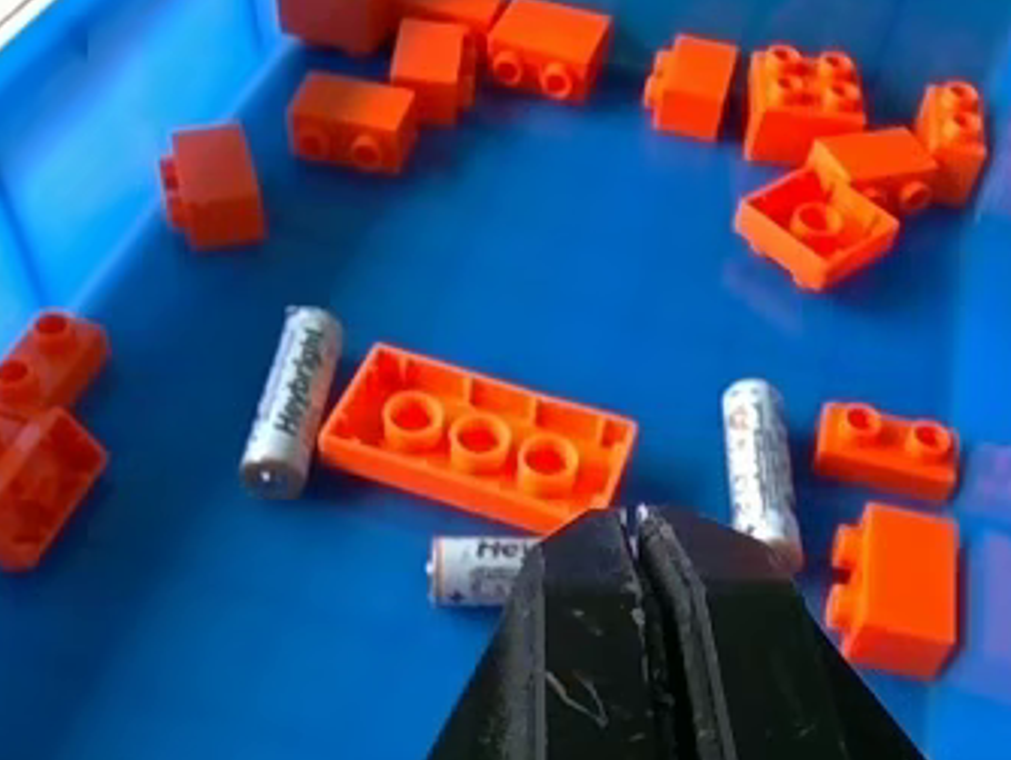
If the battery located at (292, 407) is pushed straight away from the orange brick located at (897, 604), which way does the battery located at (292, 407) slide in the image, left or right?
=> left
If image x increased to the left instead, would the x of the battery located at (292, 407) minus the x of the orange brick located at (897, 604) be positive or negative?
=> positive
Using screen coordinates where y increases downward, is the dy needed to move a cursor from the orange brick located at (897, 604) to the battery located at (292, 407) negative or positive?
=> negative
